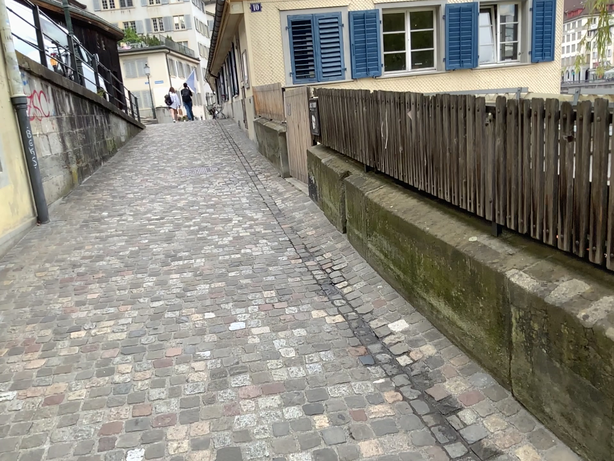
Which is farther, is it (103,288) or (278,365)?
(103,288)

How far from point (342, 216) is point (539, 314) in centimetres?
268

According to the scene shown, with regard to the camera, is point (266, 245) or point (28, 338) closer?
point (28, 338)

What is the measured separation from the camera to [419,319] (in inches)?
118

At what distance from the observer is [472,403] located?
225cm

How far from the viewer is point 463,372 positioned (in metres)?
2.46

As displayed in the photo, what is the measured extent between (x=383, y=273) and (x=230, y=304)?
1083mm

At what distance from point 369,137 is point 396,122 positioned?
0.54m

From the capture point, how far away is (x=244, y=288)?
3662 mm

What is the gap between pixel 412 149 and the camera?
3.19 m

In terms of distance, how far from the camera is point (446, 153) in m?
2.76

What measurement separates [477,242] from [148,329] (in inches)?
78.6

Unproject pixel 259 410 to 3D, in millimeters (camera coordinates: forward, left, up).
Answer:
(2312, 194, -816)

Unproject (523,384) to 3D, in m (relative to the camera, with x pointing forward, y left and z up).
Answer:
(2.13, -0.92, -0.64)

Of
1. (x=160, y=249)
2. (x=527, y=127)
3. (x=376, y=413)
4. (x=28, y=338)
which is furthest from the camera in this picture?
(x=160, y=249)

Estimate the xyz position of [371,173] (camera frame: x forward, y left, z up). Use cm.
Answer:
(414, -57, 47)

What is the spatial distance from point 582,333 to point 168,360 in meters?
2.01

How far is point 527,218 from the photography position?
2154mm

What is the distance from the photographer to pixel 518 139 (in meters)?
2.14

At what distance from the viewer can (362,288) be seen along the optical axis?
11.5 ft

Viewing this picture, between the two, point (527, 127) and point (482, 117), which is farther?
point (482, 117)

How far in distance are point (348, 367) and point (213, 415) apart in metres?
0.73

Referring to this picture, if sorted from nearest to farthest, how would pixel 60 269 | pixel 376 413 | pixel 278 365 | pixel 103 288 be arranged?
pixel 376 413 → pixel 278 365 → pixel 103 288 → pixel 60 269
